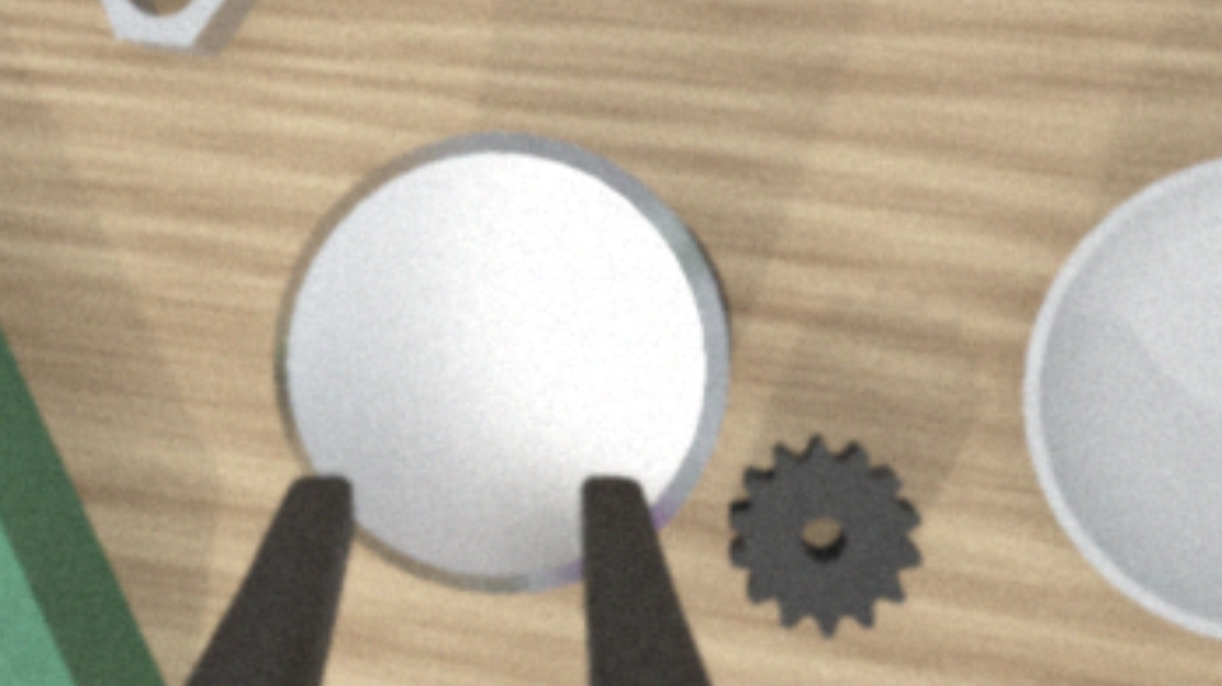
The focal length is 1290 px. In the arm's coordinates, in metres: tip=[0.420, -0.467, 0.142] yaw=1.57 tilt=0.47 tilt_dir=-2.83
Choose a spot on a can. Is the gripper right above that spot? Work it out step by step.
Can: pixel (498, 355)
Spot straight below the gripper: (567, 418)
Gap right in the image ≈ -0.011 m
Gap up in the image ≈ 0.010 m
Image right, in the arm's axes = (cos(yaw), sin(yaw)) = (cos(1.57), sin(1.57)) = (0.001, 1.000)
Image up, in the arm's axes = (-sin(yaw), cos(yaw)) = (-1.000, 0.001)
Move = gap right × image right + gap up × image up = -0.011 × (0.001, 1.000) + 0.010 × (-1.000, 0.001) = (-0.010, -0.011) m
Target = tip + move = (0.420, -0.467) + (-0.010, -0.011) = (0.410, -0.478) m
Distance to move = √((-0.010)² + (-0.011)²) = 0.015 m
Lined up (within 0.02 m)? 0.015 < 0.02, so yes
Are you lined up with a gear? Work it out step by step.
Gear: pixel (831, 565)
Spot straight below the gripper: (567, 418)
Gap right in the image ≈ 0.047 m
Gap up in the image ≈ -0.041 m
Image right, in the arm's axes = (cos(yaw), sin(yaw)) = (cos(1.57), sin(1.57)) = (0.001, 1.000)
Image up, in the arm's axes = (-sin(yaw), cos(yaw)) = (-1.000, 0.001)
Move = gap right × image right + gap up × image up = 0.047 × (0.001, 1.000) + (-0.041) × (-1.000, 0.001) = (0.041, 0.047) m
Target = tip + move = (0.420, -0.467) + (0.041, 0.047) = (0.461, -0.420) m
Distance to move = √(0.041² + 0.047²) = 0.062 m
Lined up (within 0.02 m)? 0.062 ≥ 0.02, so no
